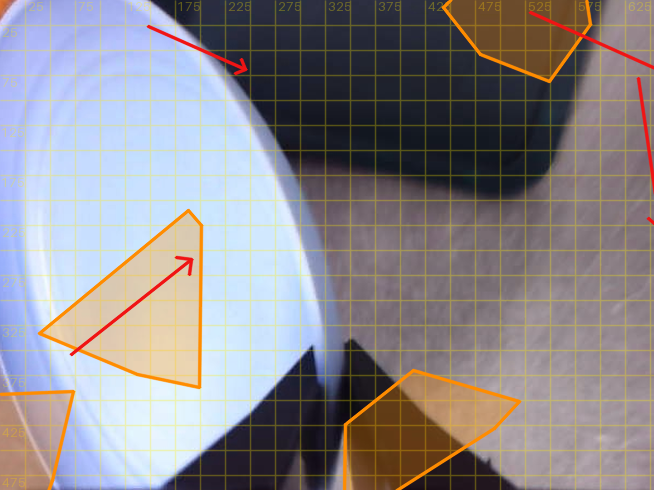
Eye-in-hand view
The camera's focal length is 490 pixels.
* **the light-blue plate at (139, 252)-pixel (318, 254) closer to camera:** Pixel (318, 254)
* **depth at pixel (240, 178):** 0.129 m
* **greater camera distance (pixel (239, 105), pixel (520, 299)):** Pixel (520, 299)
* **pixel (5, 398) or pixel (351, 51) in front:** Pixel (351, 51)
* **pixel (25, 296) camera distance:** 0.222 m
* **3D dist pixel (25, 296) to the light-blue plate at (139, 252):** 0.086 m
